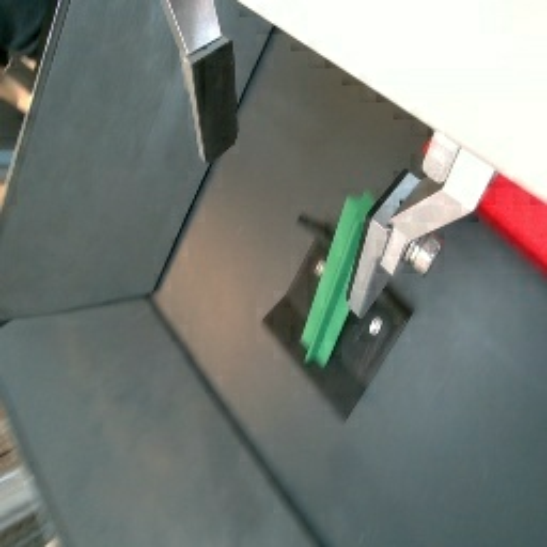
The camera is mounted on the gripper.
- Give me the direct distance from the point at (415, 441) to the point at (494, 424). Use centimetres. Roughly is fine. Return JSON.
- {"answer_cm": 7}
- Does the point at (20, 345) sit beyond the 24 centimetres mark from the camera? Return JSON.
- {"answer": true}
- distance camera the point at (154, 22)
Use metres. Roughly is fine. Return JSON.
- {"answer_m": 0.39}
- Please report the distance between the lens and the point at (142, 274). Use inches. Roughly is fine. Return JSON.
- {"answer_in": 19}
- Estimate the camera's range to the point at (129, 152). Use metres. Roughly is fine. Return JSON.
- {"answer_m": 0.43}
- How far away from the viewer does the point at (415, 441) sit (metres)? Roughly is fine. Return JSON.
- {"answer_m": 0.34}
